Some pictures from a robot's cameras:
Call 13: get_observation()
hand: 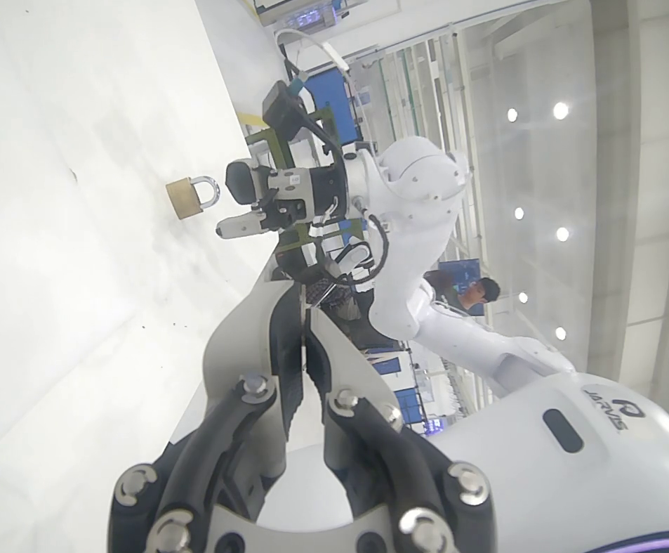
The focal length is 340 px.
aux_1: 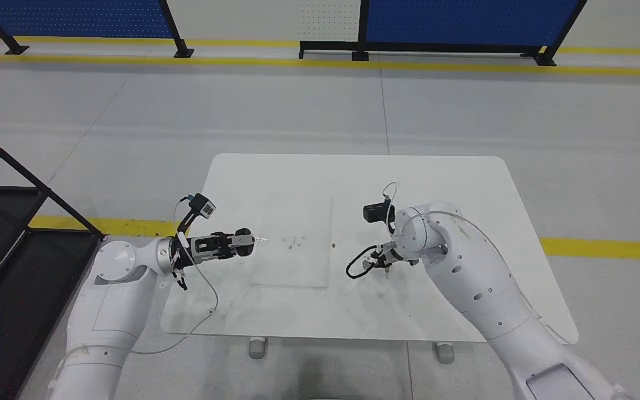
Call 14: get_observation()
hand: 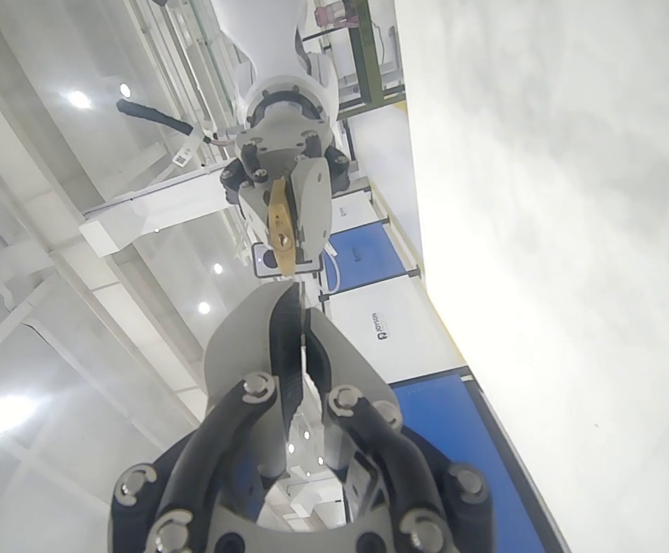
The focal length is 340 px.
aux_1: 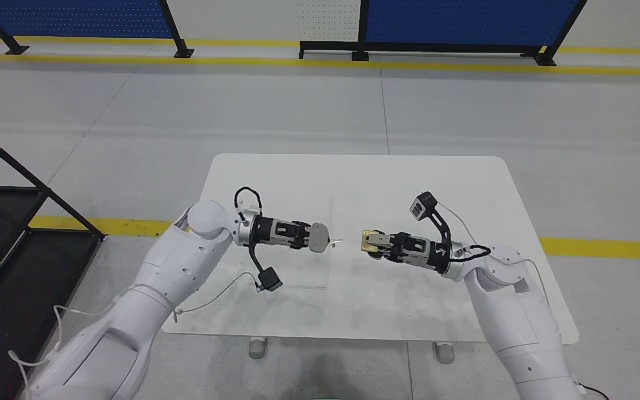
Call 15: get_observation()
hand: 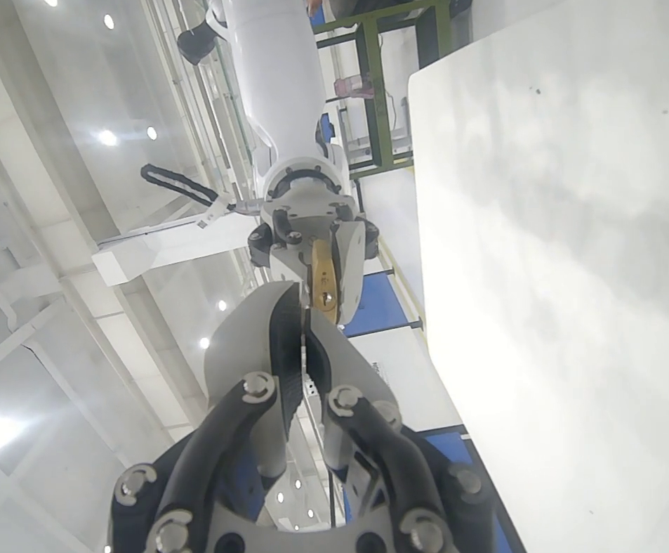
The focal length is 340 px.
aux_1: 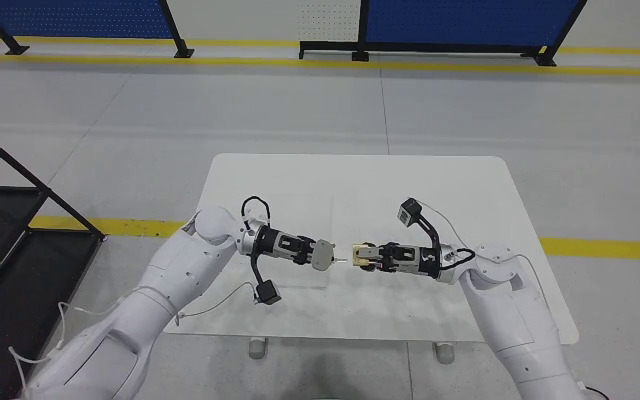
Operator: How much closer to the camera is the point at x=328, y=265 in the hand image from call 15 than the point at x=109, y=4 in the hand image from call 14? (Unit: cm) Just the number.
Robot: 360.5
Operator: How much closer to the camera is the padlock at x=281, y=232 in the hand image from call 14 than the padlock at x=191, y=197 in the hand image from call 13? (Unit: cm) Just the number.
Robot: 22.6
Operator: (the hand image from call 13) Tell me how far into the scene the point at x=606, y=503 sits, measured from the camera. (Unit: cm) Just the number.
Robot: 31.8
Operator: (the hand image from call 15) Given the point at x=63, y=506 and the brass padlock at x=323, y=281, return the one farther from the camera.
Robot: point at x=63, y=506
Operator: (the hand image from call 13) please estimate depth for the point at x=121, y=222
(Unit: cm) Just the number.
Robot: 31.8
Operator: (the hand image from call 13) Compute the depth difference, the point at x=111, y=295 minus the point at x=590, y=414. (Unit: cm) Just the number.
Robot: -11.1
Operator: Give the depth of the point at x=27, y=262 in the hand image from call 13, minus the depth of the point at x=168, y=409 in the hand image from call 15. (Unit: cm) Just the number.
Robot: -357.6
